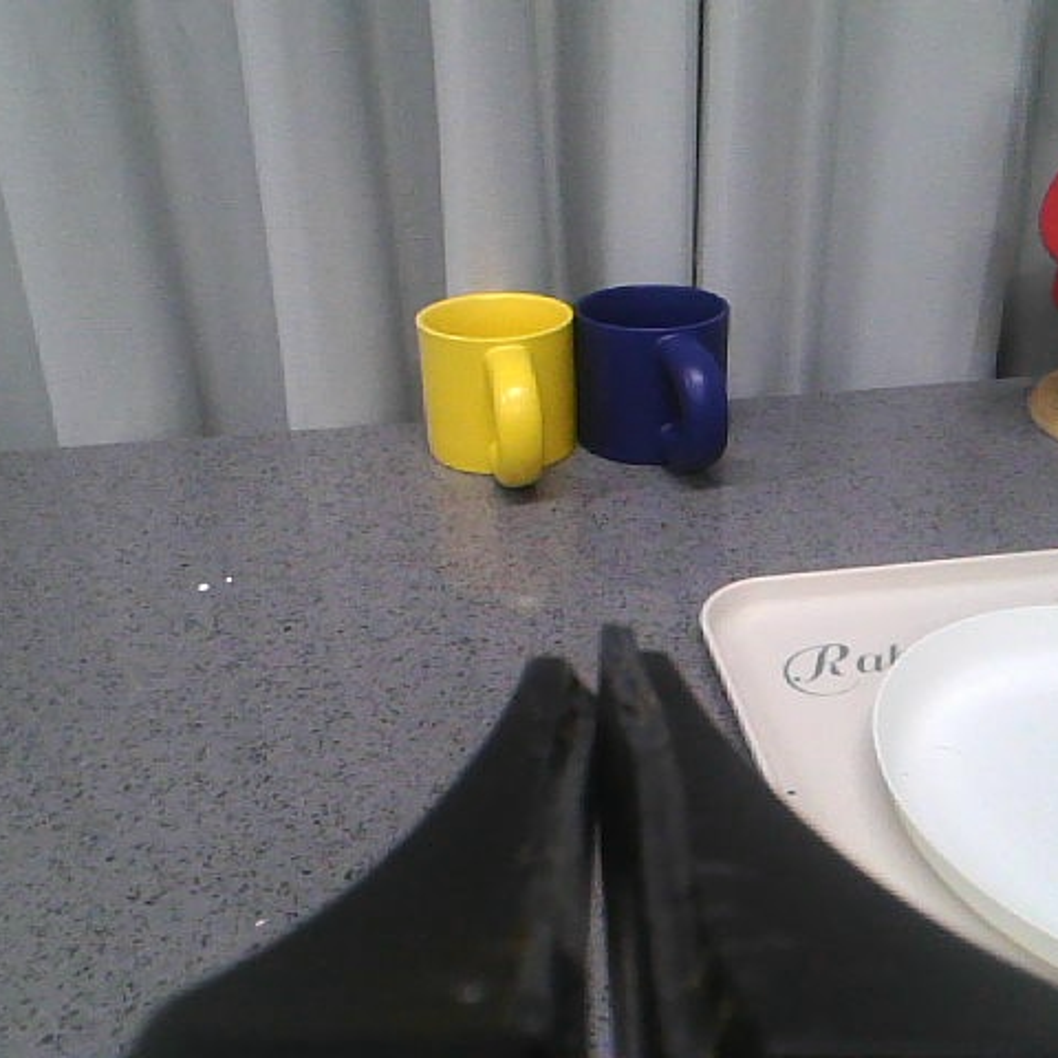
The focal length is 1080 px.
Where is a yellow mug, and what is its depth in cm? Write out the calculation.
Pixel: (494, 351)
Endpoints: (423, 391), (571, 387)
Size in pixels = √((571 − 423)² + (391 − 387)²) = 148 px
Actual size ≈ 8.3 cm
Distance = focal length × actual size / size in pixels = 1080 × 8.3 / 148 = 60.6 cm
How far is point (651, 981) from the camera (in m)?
0.08
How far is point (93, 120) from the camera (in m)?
0.59
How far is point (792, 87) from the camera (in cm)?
62.4
